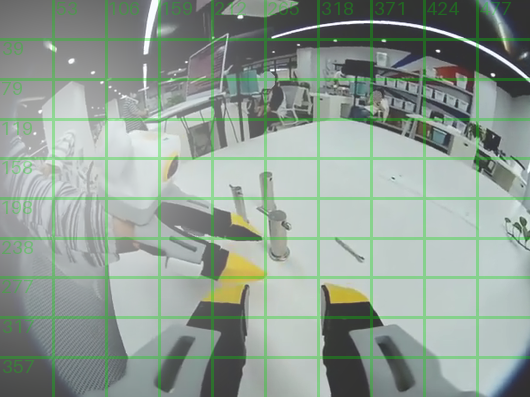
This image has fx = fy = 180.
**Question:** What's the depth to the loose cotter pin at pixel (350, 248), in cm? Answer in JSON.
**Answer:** {"answer_cm": 22}

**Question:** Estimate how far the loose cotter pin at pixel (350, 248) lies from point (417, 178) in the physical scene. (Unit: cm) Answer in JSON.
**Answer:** {"answer_cm": 34}

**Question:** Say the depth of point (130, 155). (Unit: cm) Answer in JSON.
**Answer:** {"answer_cm": 10}

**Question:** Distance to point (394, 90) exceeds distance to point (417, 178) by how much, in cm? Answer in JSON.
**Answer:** {"answer_cm": 289}

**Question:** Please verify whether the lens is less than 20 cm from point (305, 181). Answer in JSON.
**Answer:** {"answer": false}

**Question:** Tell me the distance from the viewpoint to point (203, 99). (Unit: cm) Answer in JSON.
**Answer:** {"answer_cm": 53}

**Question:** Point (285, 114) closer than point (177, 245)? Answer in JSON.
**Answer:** {"answer": false}

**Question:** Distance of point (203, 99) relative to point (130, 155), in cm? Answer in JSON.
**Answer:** {"answer_cm": 53}

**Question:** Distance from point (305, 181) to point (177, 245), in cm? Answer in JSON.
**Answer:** {"answer_cm": 29}

